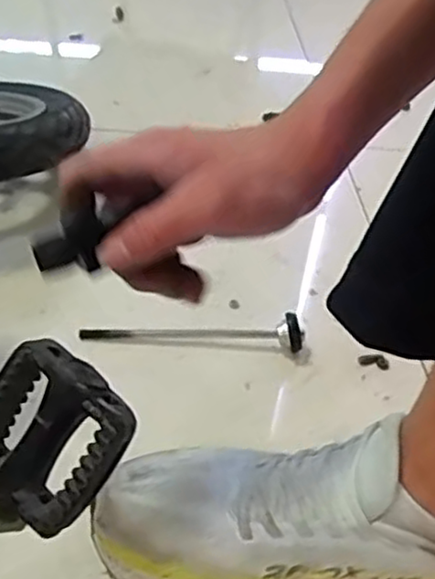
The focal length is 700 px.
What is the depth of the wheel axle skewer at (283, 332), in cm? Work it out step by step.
Endpoints: (80, 329), (304, 344)
Real span ≈ 18.6 cm
Span in pixels = √((304 - 80)² + (344 - 329)²) = 225 px
Distance = focal length × real span / span in pixels = 700 × 18.6 / 225 = 57.9 cm
